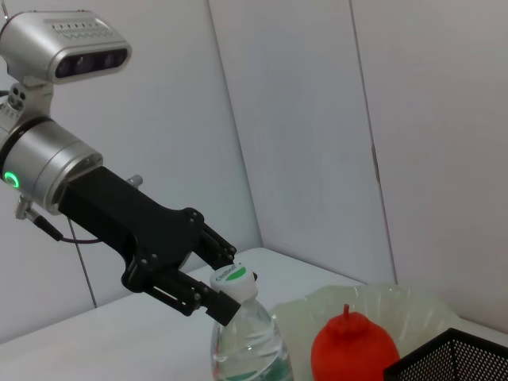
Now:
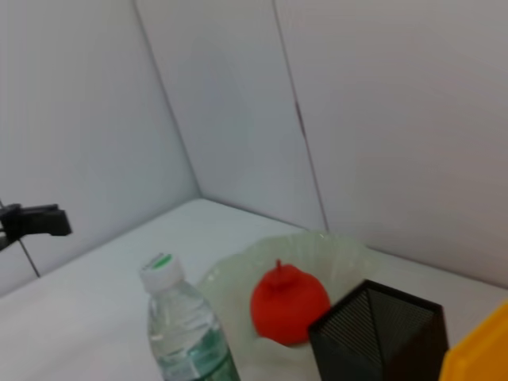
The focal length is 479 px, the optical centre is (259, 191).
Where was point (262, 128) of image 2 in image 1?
[335, 178]
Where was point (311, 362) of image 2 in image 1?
out of view
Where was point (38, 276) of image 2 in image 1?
[95, 306]
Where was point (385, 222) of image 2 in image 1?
[464, 284]
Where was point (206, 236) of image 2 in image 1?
[265, 284]
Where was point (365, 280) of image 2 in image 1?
[450, 329]
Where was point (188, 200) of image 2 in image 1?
[249, 249]
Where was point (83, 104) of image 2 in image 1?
[164, 143]
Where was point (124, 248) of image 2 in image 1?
hidden
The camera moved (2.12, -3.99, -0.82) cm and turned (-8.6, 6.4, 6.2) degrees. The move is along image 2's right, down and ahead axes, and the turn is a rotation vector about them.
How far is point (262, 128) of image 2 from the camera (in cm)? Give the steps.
In image 1: (335, 178)
Lens distortion: small
Without the rotation = (335, 178) rotated by (8.6, -6.4, -6.2) degrees = (276, 100)
Parallax in y = 100 − 128 = -28 px
Pixels from centre = 100 − 191 = -91 px
Depth = (focal length × move down − pixels from centre × move ahead) ÷ parallax = (479 × (-3.99) − (-91) × (-0.82)) ÷ (-28) = (-1911.21 − 74.62) ÷ (-28) = -1985.83 ÷ (-28) = 70.9 cm
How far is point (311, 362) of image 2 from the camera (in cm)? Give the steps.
In image 1: out of view, so can't triangulate
Estimated depth ≈ 47.7 cm
